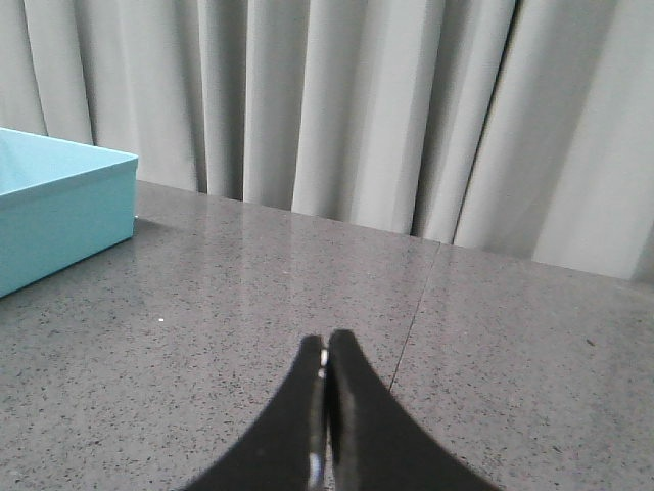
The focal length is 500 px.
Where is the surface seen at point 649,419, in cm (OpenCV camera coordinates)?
(25.4, 14.5, 39.5)

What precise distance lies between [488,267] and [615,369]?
0.21m

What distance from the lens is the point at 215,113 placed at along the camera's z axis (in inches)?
29.73

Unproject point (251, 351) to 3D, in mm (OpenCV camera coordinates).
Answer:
(-61, 100, 428)

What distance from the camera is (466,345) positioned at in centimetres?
46.7

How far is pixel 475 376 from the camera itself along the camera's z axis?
16.76 inches

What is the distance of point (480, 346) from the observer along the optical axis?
470 millimetres

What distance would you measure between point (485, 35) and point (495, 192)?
19.4cm

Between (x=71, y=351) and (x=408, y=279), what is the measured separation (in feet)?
1.15

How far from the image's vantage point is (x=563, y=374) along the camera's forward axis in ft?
1.45

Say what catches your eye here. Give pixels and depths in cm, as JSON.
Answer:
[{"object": "blue box", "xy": [51, 205], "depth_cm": 48.4}]

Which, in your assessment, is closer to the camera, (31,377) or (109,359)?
(31,377)

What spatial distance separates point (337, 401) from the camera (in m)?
0.09

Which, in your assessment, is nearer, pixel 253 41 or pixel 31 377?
pixel 31 377

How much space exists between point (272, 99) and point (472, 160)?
0.969 feet

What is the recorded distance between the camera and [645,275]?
641 mm

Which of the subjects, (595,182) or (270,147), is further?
(270,147)

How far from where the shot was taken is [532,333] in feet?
1.63
